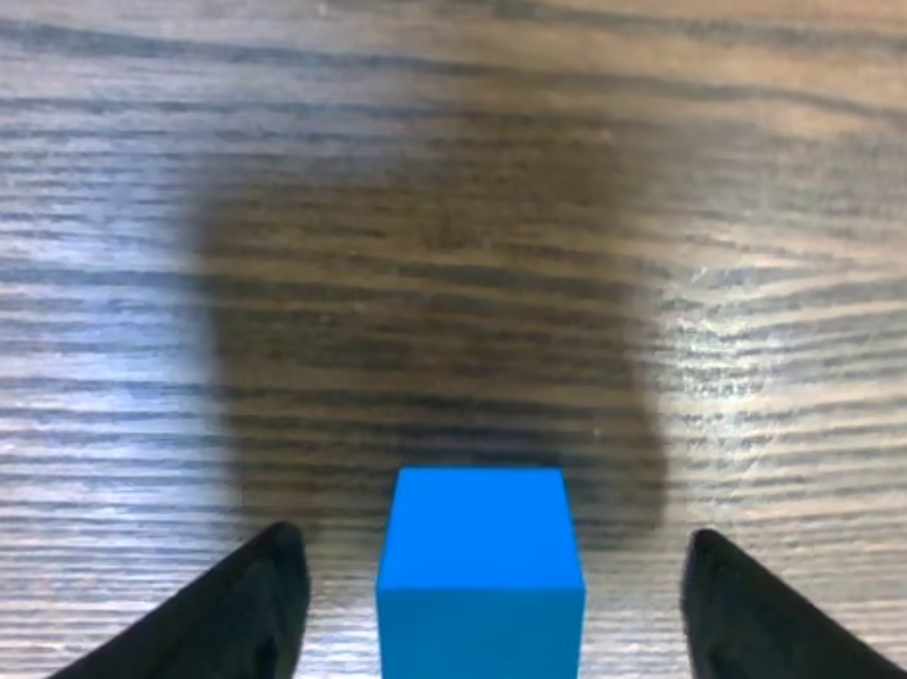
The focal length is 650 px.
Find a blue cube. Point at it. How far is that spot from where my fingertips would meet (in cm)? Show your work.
Where the fingertips would meet: at (495, 564), depth: about 9.9 cm
Blue cube: at (481, 578), depth: about 7.9 cm
Ahead = object depth - fingertip depth = 7.9 - 9.9 = -2.0 cm
Right of the fingertips: about -0.2 cm
Down from the fingertips: about -0.4 cm
Total distance = sqrt(ahead^2 + right^2 + down^2) = sqrt((-2.0)^2 + (-0.2)^2 + (-0.4)^2) = 2.0 cm
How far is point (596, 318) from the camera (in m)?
0.09
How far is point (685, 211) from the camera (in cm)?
8.8
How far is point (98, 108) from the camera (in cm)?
8.0
